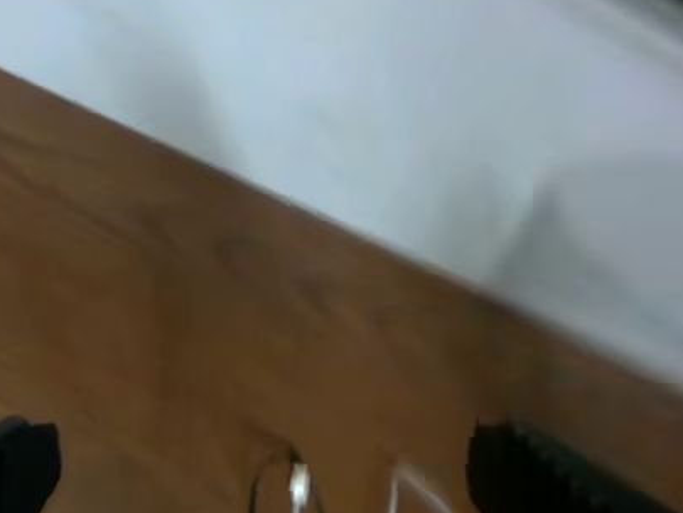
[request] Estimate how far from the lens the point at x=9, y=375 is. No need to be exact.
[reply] Looks like 45 centimetres.
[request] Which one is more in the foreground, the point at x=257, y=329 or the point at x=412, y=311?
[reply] The point at x=257, y=329 is closer.
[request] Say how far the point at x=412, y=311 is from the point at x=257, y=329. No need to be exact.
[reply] Roughly 21 centimetres.
